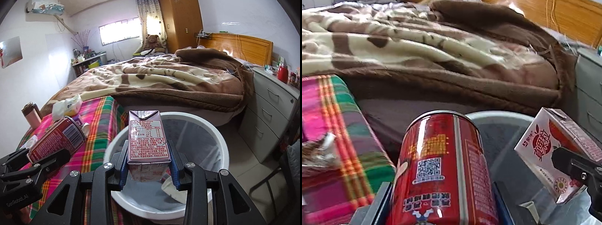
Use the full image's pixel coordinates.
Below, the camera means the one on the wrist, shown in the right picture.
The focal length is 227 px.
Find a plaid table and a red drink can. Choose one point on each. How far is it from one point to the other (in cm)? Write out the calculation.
Plaid table: at (342, 180), depth ≈ 22.9 cm
Red drink can: at (443, 192), depth ≈ 8.5 cm
Offset in the image plane ≈ 11.5 cm
Depth offset = 22.9 − 8.5 = 14.4 cm
Total distance = √(offset in the image plane² + depth offset²) = √(11.5² + 14.4²) = 18.4 cm
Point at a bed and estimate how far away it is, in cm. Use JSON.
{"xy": [390, 48], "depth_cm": 66.4}
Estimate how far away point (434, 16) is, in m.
1.142
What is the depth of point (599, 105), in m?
0.748
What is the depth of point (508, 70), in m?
0.737
